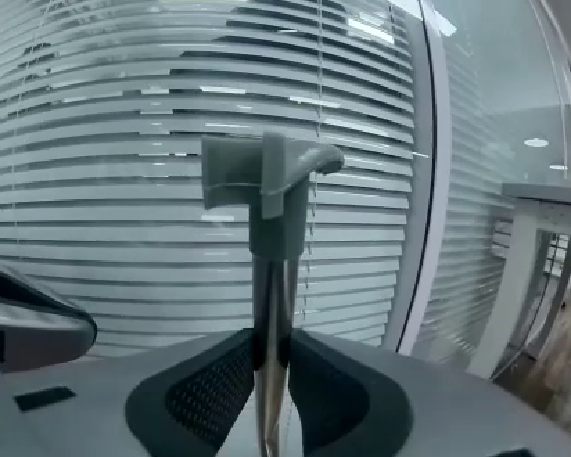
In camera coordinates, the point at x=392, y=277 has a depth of 27.7 centimetres.
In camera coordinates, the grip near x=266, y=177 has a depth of 7.1 centimetres.
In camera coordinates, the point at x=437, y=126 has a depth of 23.7 centimetres.
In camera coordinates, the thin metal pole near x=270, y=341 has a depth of 9.4 centimetres.
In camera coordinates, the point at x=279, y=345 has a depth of 9.5 centimetres.
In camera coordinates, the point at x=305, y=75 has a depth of 20.1 centimetres.
